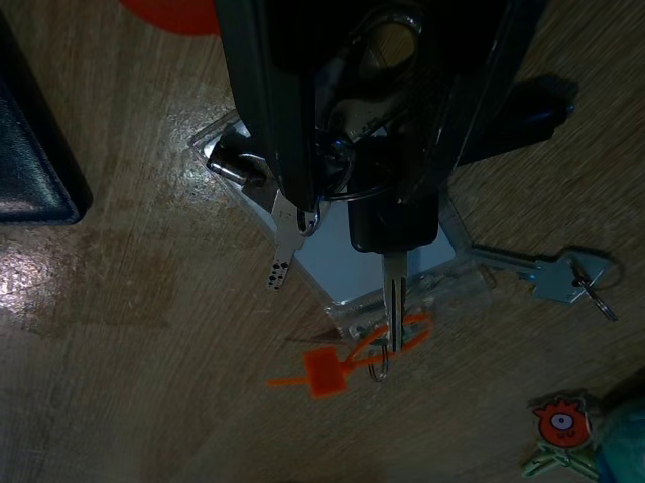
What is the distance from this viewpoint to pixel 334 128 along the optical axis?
0.11m

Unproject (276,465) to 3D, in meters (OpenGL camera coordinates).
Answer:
(-0.032, -0.161, -0.296)

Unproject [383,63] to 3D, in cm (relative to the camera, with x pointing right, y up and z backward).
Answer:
(1.6, 4.8, -10.3)

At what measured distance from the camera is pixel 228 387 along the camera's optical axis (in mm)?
226

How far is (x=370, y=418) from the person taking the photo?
9.55 inches

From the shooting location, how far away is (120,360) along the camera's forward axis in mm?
212

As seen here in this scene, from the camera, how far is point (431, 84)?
0.08 meters

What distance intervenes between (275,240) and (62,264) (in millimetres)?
93

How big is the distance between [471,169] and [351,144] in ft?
0.17

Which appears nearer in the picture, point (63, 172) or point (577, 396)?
point (63, 172)

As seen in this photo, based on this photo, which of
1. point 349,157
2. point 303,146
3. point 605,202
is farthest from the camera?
point 605,202

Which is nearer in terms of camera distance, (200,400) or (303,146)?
(303,146)

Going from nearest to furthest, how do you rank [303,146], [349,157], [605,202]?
[303,146]
[349,157]
[605,202]

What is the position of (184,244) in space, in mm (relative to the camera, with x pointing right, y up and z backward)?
(-53, 2, -157)

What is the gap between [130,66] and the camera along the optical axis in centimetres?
11.2

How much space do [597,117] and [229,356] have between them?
0.18 m

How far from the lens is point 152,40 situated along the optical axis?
0.11 m

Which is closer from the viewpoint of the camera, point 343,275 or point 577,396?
point 343,275

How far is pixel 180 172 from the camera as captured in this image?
0.14 m

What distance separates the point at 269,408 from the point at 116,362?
0.09m

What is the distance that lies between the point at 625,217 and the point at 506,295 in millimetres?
52

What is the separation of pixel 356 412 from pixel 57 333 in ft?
0.55

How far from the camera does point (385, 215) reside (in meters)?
0.12
